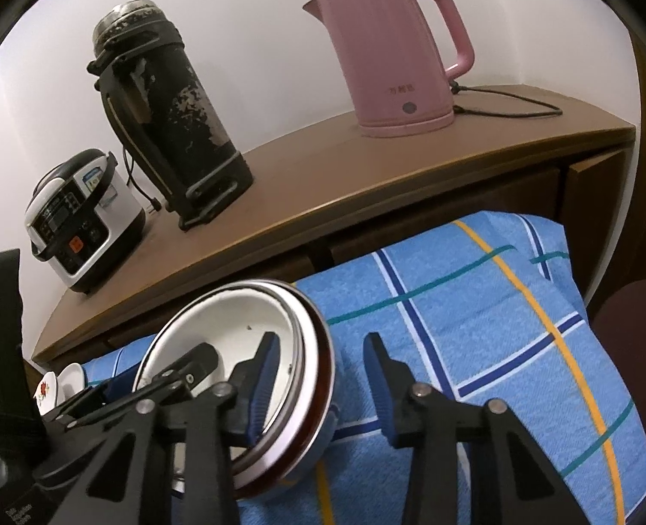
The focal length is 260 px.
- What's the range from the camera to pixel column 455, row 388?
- Depth: 12.0 cm.
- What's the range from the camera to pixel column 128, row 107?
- Depth: 18.3 cm.
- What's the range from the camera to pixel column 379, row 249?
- Depth: 22.9 cm.
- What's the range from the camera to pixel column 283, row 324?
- Depth: 13.7 cm.
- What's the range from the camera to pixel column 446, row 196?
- Depth: 22.9 cm.
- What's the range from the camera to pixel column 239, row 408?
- Depth: 6.8 cm.
